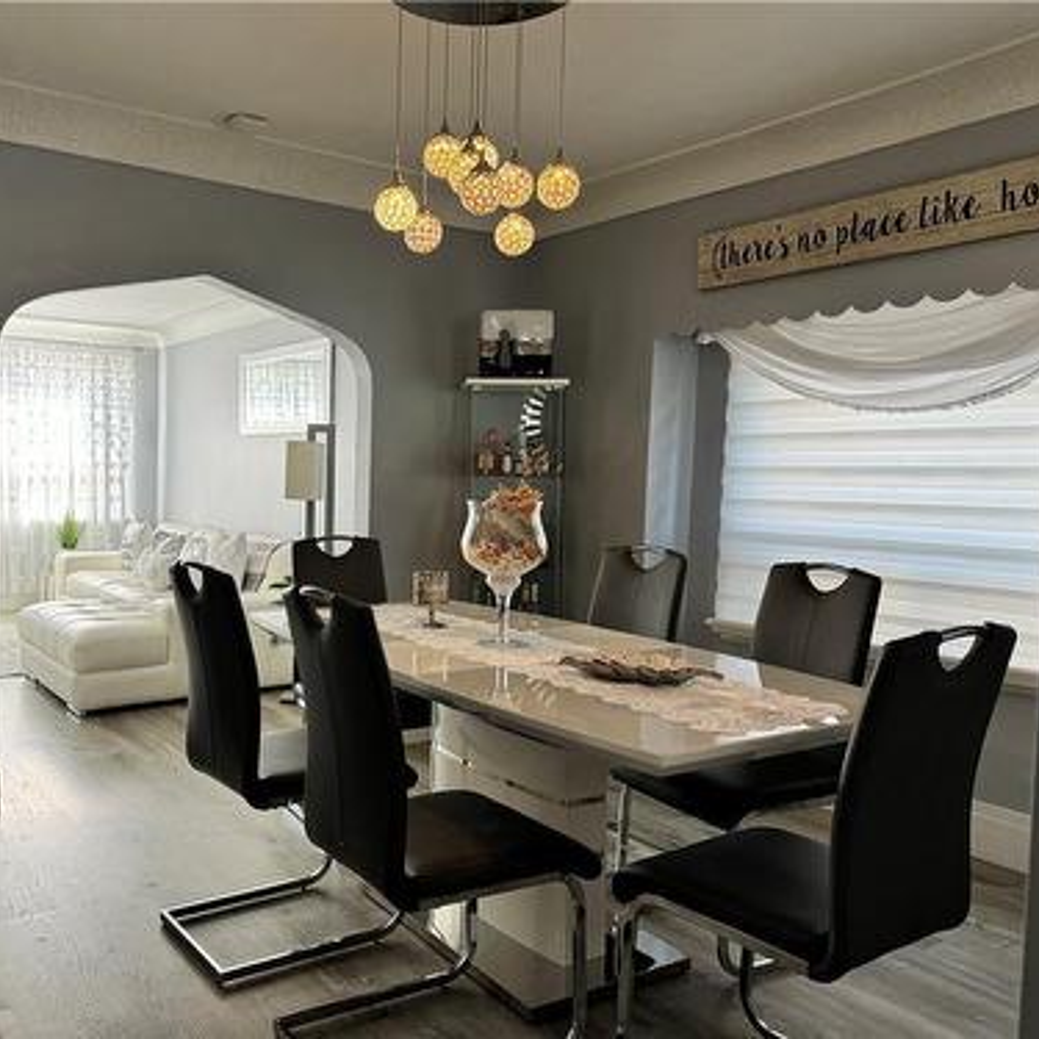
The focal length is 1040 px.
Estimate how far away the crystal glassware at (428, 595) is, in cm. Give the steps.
Opposite edges: (430, 569), (430, 627)
Real size ≈ 18.3 cm
Size in pixels = 627 - 569 = 58 px
Distance = focal length × real size / size in pixels = 1040 × 18.3 / 58 = 328.1 cm
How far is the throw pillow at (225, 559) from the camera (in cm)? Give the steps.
Opposite edges: (238, 531), (238, 588)
Real size ≈ 33.7 cm
Size in pixels = 588 - 531 = 57 px
Distance = focal length × real size / size in pixels = 1040 × 33.7 / 57 = 614.9 cm
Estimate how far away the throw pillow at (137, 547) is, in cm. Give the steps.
Opposite edges: (141, 519), (129, 569)
Real size ≈ 37.0 cm
Size in pixels = √((141 - 129)² + (569 - 519)²) = 51 px
Distance = focal length × real size / size in pixels = 1040 × 37.0 / 51 = 754.5 cm
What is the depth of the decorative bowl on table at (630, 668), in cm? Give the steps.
Opposite edges: (560, 661), (720, 677)
Real size ≈ 39.5 cm
Size in pixels = √((720 - 560)² + (677 - 661)²) = 161 px
Distance = focal length × real size / size in pixels = 1040 × 39.5 / 161 = 255.2 cm
